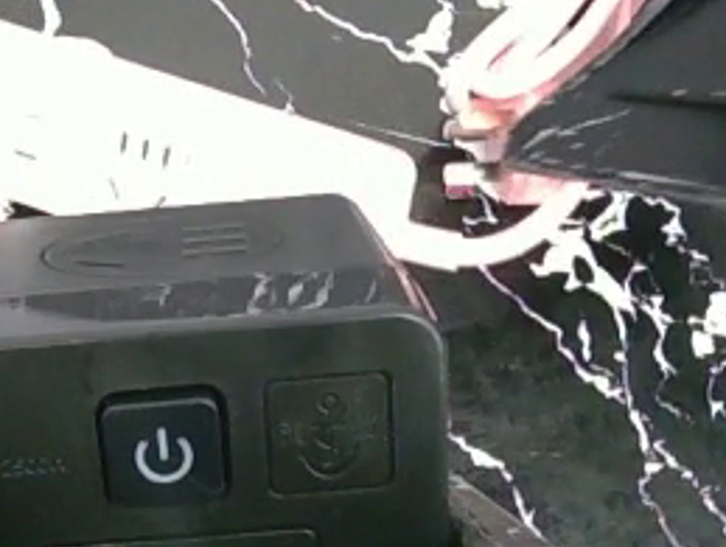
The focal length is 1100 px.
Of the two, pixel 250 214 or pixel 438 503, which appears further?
pixel 250 214

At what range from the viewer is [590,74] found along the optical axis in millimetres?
307

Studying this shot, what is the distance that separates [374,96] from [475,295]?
2.93 inches

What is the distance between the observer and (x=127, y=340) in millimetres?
109

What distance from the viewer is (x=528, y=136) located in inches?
12.59

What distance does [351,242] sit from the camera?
13.9cm

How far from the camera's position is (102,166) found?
316mm

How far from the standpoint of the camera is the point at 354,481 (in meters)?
0.12

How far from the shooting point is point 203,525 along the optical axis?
4.47 inches

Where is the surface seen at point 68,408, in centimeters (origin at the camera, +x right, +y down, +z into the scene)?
(-3.0, 1.4, 10.9)

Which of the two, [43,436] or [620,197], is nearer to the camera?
[43,436]

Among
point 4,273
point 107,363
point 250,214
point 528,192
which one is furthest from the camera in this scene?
point 528,192

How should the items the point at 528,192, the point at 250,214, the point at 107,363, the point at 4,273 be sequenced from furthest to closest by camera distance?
the point at 528,192 > the point at 250,214 > the point at 4,273 > the point at 107,363

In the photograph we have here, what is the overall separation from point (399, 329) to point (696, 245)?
0.27m

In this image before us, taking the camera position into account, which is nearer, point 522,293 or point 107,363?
point 107,363

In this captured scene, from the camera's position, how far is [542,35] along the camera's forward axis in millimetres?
335

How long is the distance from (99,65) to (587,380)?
0.17 m

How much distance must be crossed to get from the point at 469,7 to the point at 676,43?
10.6 centimetres

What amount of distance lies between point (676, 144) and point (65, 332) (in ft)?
0.70

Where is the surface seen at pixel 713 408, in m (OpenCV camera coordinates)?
(0.103, 0.041, 0.340)

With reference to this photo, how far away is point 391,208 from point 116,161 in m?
0.08

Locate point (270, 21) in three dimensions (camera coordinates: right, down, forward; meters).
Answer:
(-0.032, -0.084, 0.371)

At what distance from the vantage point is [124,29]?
1.193 ft
